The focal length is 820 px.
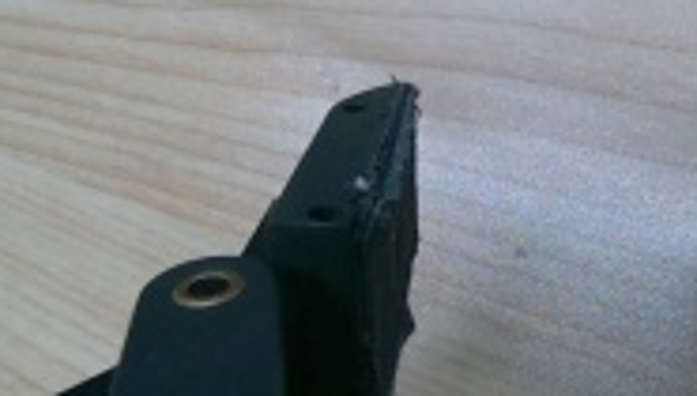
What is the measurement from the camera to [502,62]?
13.7 centimetres

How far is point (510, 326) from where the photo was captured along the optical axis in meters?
0.12

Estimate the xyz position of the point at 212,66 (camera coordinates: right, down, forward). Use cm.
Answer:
(-2.4, -2.5, 15.7)

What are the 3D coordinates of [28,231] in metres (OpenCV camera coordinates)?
(-0.053, 0.005, 0.152)

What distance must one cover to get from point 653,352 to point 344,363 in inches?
2.03

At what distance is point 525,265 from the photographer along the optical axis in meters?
0.12

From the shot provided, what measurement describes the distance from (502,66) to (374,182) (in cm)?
6.3

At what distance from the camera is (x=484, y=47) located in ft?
0.46

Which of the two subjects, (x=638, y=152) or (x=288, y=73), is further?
(x=288, y=73)

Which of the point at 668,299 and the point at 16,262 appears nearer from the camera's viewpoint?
the point at 668,299

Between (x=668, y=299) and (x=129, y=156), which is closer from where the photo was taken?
(x=668, y=299)

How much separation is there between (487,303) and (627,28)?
53 mm

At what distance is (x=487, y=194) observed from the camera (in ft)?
0.42

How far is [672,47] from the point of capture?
0.420 feet

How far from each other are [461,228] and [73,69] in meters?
0.09

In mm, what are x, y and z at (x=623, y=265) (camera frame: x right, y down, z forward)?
(40, 10, 115)

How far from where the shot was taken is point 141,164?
0.15 meters

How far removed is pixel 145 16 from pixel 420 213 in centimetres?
7.4

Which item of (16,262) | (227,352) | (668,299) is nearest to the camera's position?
(227,352)

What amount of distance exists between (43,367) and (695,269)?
100 millimetres

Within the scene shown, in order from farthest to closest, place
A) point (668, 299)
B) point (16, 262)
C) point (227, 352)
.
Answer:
point (16, 262)
point (668, 299)
point (227, 352)

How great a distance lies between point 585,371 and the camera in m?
0.11

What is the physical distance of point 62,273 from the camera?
0.15 meters
